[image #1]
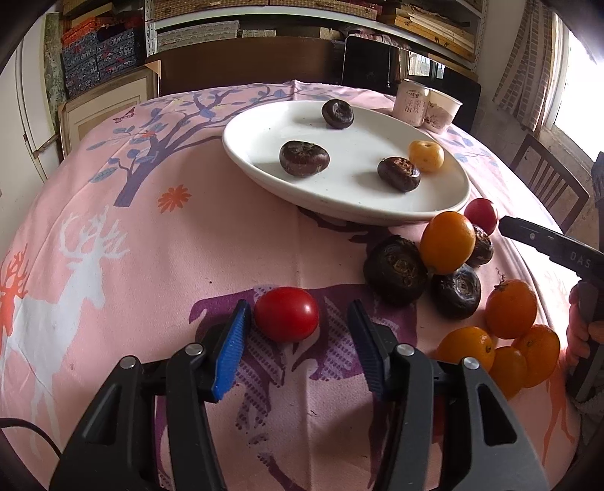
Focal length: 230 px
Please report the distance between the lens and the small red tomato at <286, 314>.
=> 10.3 cm
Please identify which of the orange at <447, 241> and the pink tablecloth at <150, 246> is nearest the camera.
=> The orange
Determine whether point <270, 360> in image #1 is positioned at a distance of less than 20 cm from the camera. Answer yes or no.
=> Yes
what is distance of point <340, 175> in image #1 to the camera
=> 20.4 cm
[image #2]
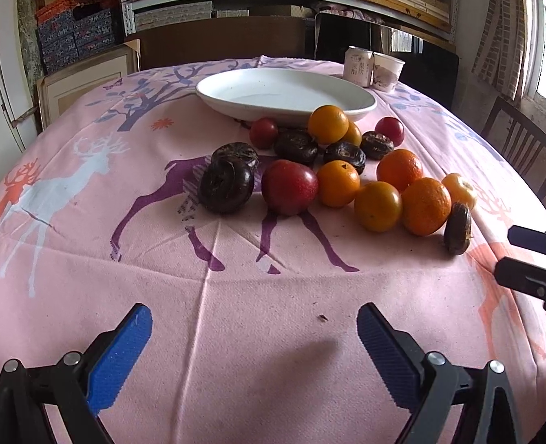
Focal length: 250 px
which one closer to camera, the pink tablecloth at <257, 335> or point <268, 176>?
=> The pink tablecloth at <257, 335>
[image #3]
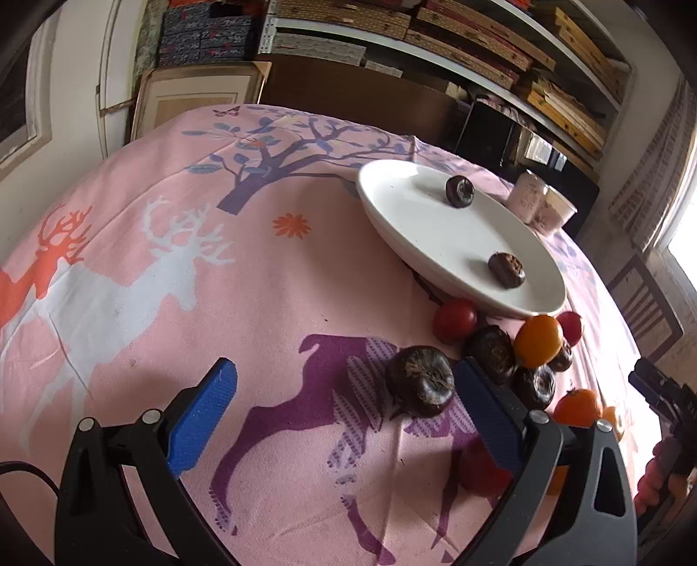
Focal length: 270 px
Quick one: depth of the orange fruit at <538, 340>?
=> 13.9 cm
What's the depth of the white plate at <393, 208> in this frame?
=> 26.8 cm
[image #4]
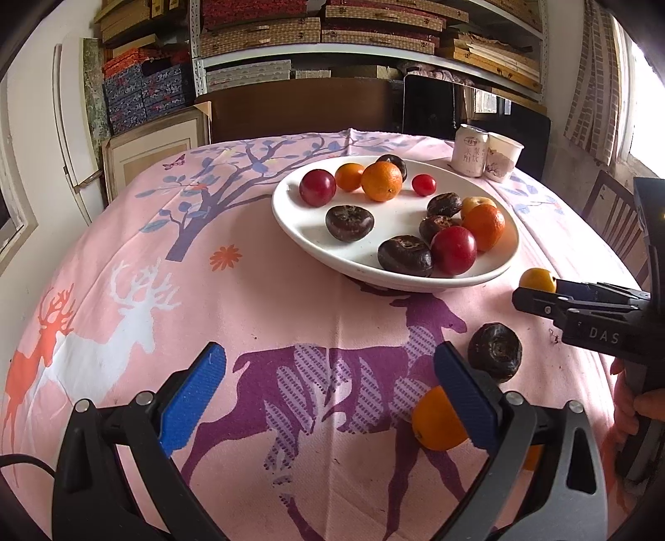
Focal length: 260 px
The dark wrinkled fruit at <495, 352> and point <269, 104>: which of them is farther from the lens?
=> Point <269, 104>
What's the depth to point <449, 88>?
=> 82.5 cm
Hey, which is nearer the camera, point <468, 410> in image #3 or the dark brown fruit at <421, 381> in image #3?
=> Point <468, 410> in image #3
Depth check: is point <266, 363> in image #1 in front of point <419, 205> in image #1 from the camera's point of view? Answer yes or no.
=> Yes
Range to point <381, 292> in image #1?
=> 13.1 cm
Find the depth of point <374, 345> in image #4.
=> 16.2 cm
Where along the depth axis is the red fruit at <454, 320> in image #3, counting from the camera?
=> 16.6 cm
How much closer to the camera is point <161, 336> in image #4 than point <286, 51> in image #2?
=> 89.0 cm
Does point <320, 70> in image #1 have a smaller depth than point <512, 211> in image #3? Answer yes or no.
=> No
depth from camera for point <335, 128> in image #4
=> 102.0 cm
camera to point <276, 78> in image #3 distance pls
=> 84.7 cm
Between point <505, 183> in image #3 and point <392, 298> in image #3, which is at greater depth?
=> Point <505, 183> in image #3
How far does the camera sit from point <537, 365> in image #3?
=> 14.2 cm
